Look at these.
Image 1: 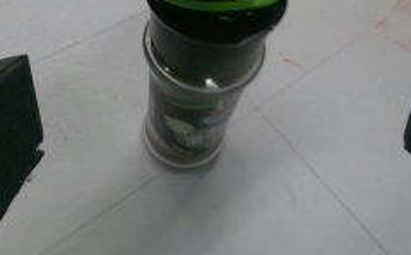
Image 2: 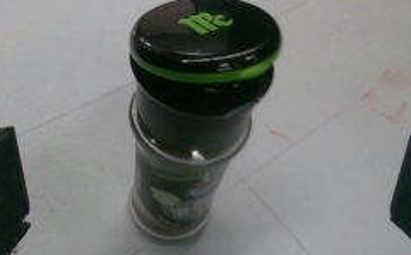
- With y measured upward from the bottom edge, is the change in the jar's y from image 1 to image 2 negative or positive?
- Negative.
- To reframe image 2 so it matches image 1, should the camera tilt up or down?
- Down.
